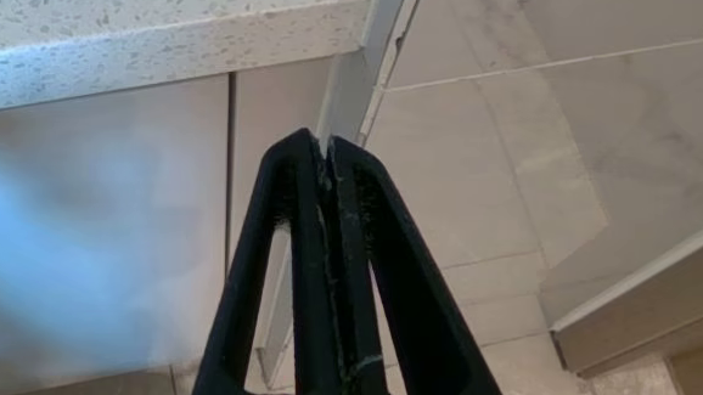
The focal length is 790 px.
[request] Please report the distance between the lens and the spot at pixel (372, 7). Use centimeters. Return JSON.
[reply] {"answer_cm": 30.3}
[request] which is deeper the spot at pixel (516, 22) or the spot at pixel (528, 282)
Return JSON.
[reply] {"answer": "spot at pixel (528, 282)"}
[request] Depth-wise, which is further back, the spot at pixel (529, 180) or the spot at pixel (0, 174)? Return JSON.
[reply] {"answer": "spot at pixel (529, 180)"}
[request] What's the spatial distance between the spot at pixel (528, 282) and the spot at pixel (0, 174) in centimeters? Return JSON.
[reply] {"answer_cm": 46.3}
[request] Camera-to-spot at pixel (432, 117) range in centimeters? Return JSON.
[reply] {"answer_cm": 36.6}
